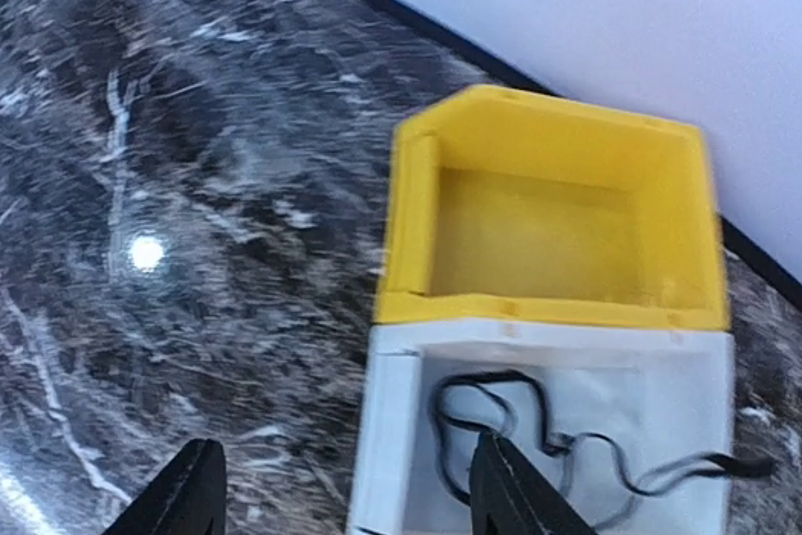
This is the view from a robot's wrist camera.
the white bin located at (654,390) left or right of hand: Right
the yellow bin located at (549,210) left-right relation to gripper: Right
the white bin located at (654,390) along-axis offset from fingertips: 12.3 cm
forward reach from fingertips to the yellow bin located at (549,210): 22.4 cm
